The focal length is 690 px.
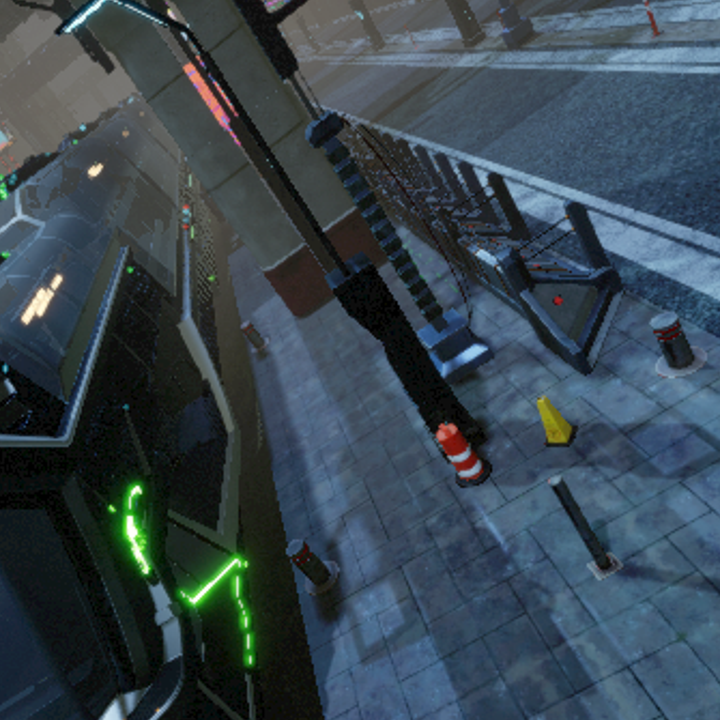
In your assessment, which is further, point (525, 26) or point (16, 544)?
point (525, 26)

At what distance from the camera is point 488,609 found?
6.08m

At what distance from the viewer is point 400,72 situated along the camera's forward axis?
89.4 ft

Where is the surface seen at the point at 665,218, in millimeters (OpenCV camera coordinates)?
(3777, -1740, 9614)

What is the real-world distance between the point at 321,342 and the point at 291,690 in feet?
20.6

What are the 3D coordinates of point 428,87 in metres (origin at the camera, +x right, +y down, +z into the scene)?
(1.92, -8.35, 22.75)

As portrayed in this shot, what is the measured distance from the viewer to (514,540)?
6.56m

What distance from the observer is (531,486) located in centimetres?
700

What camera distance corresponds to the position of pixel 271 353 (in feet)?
43.1

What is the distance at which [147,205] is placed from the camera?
55.6 ft

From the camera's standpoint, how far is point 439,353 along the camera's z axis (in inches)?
356

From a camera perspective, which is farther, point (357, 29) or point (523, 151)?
point (357, 29)

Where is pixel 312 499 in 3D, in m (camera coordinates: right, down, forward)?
(-0.64, 1.82, 8.71)

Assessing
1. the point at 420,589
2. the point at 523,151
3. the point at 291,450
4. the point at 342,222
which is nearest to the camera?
the point at 420,589

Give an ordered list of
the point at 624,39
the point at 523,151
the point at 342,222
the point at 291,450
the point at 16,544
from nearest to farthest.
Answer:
1. the point at 16,544
2. the point at 291,450
3. the point at 342,222
4. the point at 523,151
5. the point at 624,39

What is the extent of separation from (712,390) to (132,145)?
20.2 metres

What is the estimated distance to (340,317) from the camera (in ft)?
41.8

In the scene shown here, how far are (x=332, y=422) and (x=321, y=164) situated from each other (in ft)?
16.6

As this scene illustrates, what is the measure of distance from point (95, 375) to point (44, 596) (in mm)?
2069

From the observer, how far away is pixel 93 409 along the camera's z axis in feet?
19.5

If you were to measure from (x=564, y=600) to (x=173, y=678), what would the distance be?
10.6 ft

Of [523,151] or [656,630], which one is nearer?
[656,630]

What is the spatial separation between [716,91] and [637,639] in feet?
30.8
